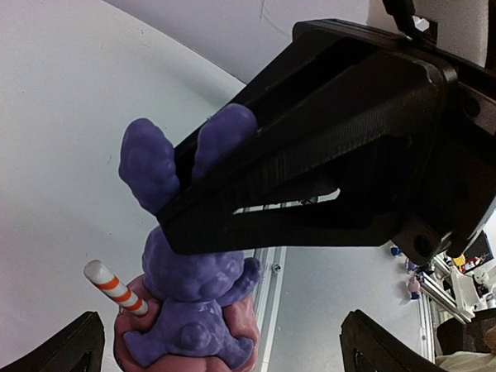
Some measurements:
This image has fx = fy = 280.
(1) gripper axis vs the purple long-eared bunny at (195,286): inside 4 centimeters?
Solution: yes
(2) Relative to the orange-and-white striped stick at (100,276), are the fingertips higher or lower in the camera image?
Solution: lower
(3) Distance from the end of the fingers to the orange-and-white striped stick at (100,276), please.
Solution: about 5.0 centimeters
